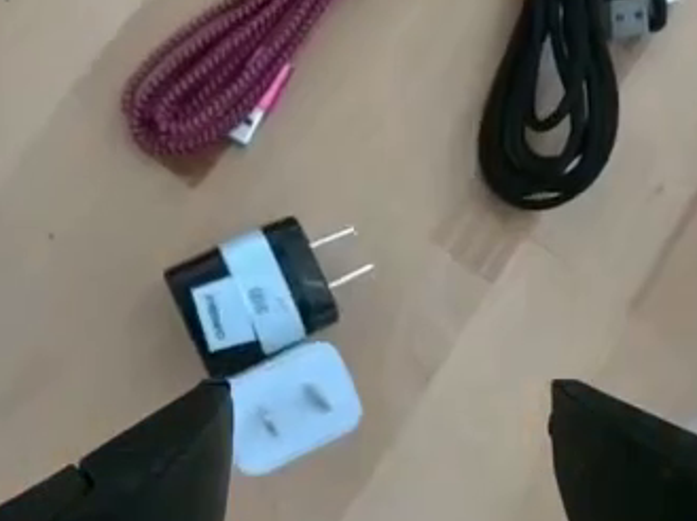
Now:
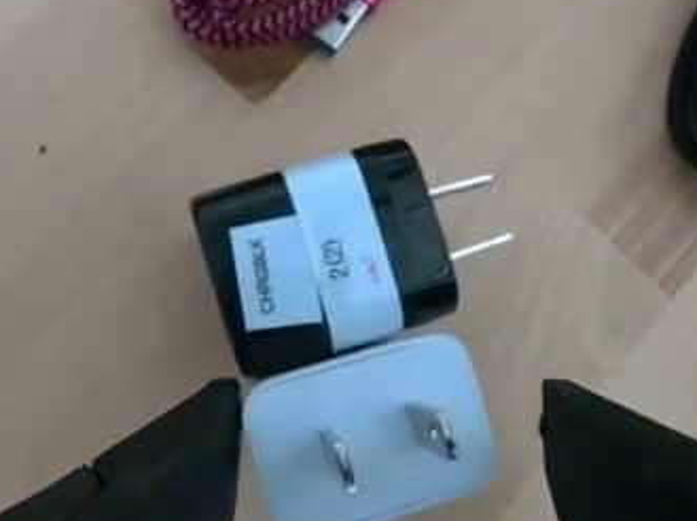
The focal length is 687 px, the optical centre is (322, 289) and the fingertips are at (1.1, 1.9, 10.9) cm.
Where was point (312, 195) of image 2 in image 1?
[239, 261]
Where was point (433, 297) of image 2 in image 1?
[322, 314]
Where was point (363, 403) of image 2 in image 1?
[281, 387]
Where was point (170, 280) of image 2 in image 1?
[148, 319]
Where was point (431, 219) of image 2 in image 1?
[314, 265]
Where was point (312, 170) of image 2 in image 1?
[237, 244]
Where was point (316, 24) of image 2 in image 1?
[230, 129]
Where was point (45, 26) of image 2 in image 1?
[41, 148]
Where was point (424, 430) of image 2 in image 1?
[313, 397]
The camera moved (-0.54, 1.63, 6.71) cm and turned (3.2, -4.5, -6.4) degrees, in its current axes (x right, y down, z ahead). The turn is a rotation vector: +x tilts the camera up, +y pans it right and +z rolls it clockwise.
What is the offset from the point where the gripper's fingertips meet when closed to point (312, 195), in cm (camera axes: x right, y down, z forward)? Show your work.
In image 1: (239, 261)
Lens distortion: small
Corrected for the turn = (239, 261) rotated by (-3.2, 4.5, 6.4) degrees = (295, 293)
Shift in y = 293 - 195 = 98 px
Pixels from centre = 293 - 289 = 4 px
Depth = (focal length × move down - pixels from centre × move ahead) / shift = (687 × 1.63 - 4 × 6.71) / 98 = (1119.81 - 26.84) / 98 = 1092.97 / 98 = 11.2 cm
Right of the camera = (x - centre x) × depth / focal length = (312 - 322) × 11.2 / 687 = -0.2 cm
Down from the camera = (y - centre y) × depth / focal length = (195 - 289) × 11.2 / 687 = -1.5 cm
From the fingertips = (right, down, depth) - fingertips = (-0.2, -1.5, 11.2) - (1.1, 1.9, 10.9) = (-1.3, -3.4, 0.3) cm
Would closing now pinch that exact spot? no
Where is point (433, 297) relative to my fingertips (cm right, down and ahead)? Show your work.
In image 1: (322, 314)
Lens distortion: small
Corrected for the turn = (322, 314) rotated by (-3.2, 4.5, 6.4) degrees = (371, 355)
Shift in x = 371 - 433 = -62 px
Pixels from centre = 371 - 322 = 49 px
Depth = (focal length × move right - pixels from centre × move ahead) / shift = (687 × (-0.54) - 49 × 6.71) / (-62) = (-370.98 - 328.79) / (-62) = -699.77 / (-62) = 11.3 cm
Right of the camera = (x - centre x) × depth / focal length = (433 - 322) × 11.3 / 687 = 1.8 cm
Down from the camera = (y - centre y) × depth / focal length = (297 - 289) × 11.3 / 687 = 0.1 cm
From the fingertips = (right, down, depth) - fingertips = (1.8, 0.1, 11.3) - (1.1, 1.9, 10.9) = (0.7, -1.8, 0.4) cm
Would closing now pinch that exact spot? maybe
